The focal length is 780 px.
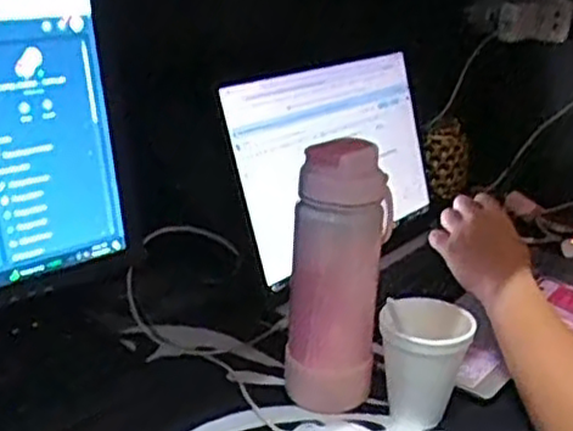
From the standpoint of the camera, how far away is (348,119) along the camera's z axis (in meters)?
1.024

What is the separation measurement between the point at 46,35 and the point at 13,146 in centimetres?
9.0

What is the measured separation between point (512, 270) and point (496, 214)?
68mm

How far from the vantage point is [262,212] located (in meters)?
1.192

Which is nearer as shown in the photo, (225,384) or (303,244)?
(303,244)

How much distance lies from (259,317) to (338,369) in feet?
0.554

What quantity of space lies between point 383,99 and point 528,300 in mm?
350

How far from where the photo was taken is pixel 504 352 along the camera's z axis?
717 mm

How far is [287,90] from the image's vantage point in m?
1.053

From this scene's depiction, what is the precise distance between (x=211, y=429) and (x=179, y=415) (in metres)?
0.033

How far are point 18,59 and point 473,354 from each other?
0.481 metres

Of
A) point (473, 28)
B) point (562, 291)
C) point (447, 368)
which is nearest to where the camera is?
point (447, 368)

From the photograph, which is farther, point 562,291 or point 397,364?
point 562,291

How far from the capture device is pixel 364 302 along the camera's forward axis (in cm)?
65.8

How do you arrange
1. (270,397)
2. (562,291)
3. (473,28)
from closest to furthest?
(270,397), (562,291), (473,28)

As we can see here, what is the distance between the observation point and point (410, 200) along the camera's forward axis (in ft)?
3.524

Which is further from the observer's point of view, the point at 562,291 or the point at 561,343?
the point at 562,291

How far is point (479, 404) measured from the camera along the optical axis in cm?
68.6

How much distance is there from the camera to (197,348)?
74.6 centimetres

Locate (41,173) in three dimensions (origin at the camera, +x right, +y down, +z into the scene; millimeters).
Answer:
(-197, -33, 648)

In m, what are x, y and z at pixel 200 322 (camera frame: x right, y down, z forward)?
(-0.092, 0.114, 0.833)

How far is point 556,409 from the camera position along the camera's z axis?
64.0 cm

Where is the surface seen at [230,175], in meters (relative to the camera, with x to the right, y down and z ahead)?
(-0.053, -0.038, 0.760)
